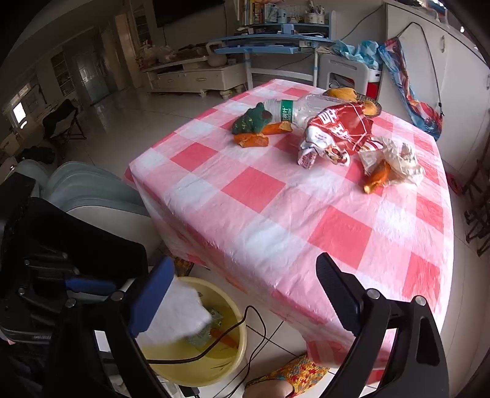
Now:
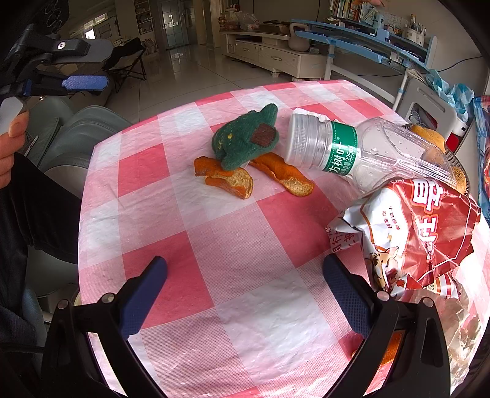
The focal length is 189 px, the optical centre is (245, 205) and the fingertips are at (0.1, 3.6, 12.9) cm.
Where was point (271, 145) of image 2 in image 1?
[271, 117]
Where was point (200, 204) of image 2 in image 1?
[247, 155]
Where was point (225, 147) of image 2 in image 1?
[250, 125]
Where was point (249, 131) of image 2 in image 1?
[258, 115]
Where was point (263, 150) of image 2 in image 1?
[268, 120]
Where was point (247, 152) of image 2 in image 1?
[263, 123]
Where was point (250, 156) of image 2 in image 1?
[265, 124]
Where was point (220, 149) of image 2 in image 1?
[245, 128]
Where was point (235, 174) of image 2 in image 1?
[259, 136]
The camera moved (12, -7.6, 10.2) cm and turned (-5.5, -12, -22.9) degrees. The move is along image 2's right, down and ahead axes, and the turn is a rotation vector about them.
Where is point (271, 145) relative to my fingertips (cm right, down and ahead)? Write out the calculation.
In image 1: (271, 117)
Lens distortion: too large to triangulate
Estimated depth ~ 12.2 cm
Right of the camera ~ 1.8 cm
Down from the camera ~ -4.1 cm
From the fingertips = (right, down, depth) - fingertips = (1.8, -4.1, 12.2) - (0.1, 3.6, 12.9) = (1.7, -7.7, -0.7) cm
Would the fingertips close on that exact spot? no
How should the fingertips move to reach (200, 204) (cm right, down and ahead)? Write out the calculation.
In image 1: (247, 155)
Lens distortion: small
Corrected for the turn = (247, 155) rotated by (5.5, 12, 22.9) degrees = (312, 146)
Shift in x = 312 - 200 = 112 px
Pixels from centre = 312 - 245 = 67 px
Depth = (focal length * move right - pixels from centre * move ahead) / shift = (189 * 12 - 67 * 10.2) / 112 = (2268 - 683.4) / 112 = 1584.6 / 112 = 14.1 cm
Right of the camera = (x - centre x) * depth / focal length = (200 - 245) * 14.1 / 189 = -3.4 cm
Down from the camera = (y - centre y) * depth / focal length = (204 - 205) * 14.1 / 189 = -0.1 cm
From the fingertips = (right, down, depth) - fingertips = (-3.4, -0.1, 14.1) - (0.1, 3.6, 12.9) = (-3.5, -3.7, 1.2) cm
Would the fingertips close on that exact spot? no
